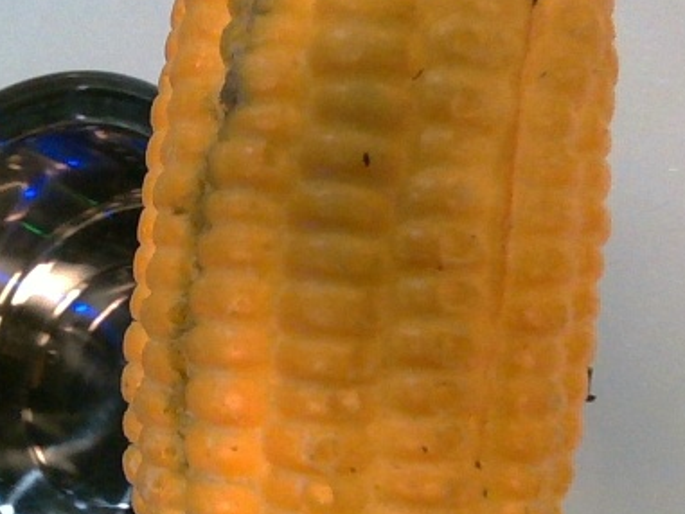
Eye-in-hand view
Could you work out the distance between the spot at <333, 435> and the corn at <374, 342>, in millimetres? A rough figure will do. 9mm.
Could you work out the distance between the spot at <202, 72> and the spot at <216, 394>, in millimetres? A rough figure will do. 32mm.
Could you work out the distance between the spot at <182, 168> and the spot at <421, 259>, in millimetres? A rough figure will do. 25mm.
